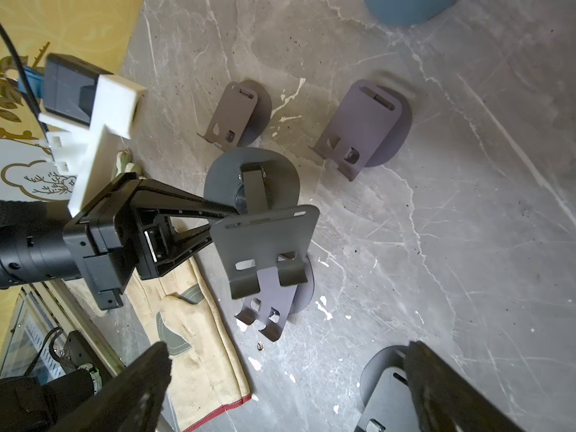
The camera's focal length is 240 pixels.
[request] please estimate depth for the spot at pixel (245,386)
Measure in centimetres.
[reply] 30 centimetres
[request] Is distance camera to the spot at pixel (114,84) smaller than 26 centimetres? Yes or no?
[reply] Yes
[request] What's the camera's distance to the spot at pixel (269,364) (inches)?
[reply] 12 inches
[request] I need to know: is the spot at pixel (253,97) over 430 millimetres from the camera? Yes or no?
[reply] No
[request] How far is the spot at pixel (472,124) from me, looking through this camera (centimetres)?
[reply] 23 centimetres
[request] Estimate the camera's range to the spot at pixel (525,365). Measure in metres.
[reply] 0.21 metres
